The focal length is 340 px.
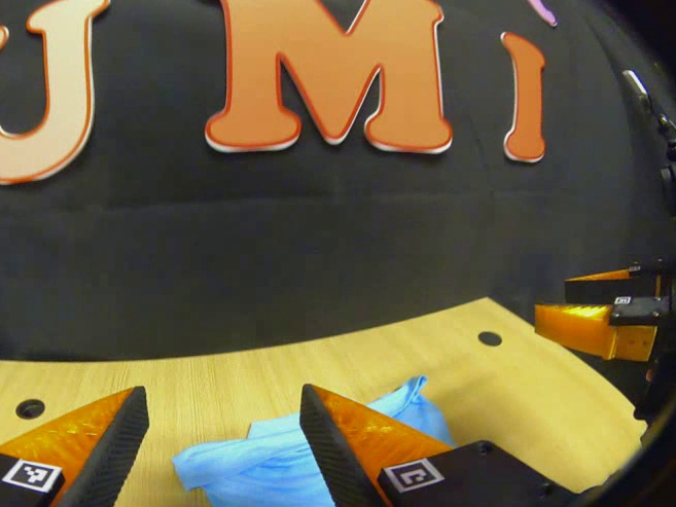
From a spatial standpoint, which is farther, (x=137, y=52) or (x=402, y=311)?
(x=402, y=311)

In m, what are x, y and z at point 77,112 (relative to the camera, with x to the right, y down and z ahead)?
(-0.304, -0.210, 0.278)

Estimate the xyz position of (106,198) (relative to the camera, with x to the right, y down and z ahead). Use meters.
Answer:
(-0.292, -0.084, 0.341)

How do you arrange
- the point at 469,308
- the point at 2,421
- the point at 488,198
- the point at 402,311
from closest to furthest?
1. the point at 2,421
2. the point at 488,198
3. the point at 402,311
4. the point at 469,308

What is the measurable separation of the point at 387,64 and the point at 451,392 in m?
0.55

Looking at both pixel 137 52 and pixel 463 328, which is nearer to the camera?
pixel 137 52

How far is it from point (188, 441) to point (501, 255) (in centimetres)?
66.0

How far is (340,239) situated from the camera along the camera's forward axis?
0.49 metres

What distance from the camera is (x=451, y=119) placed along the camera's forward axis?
0.45 m

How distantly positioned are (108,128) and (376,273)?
1.534ft

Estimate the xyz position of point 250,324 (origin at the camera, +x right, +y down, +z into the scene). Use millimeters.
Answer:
(-140, 135, 520)

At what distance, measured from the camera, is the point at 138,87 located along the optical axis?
29.7 cm

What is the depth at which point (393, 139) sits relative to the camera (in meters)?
0.44

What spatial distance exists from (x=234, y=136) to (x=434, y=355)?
0.52 meters

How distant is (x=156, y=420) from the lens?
0.35 m

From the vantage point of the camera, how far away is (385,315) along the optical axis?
2.035 feet

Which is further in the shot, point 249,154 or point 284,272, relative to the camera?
point 284,272

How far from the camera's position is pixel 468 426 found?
39.5 cm

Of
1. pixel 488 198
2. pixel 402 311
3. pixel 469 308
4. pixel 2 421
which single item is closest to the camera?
pixel 2 421

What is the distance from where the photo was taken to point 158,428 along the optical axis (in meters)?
0.34

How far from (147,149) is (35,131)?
0.559 feet

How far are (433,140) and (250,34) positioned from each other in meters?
0.30

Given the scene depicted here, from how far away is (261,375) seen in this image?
0.49 m
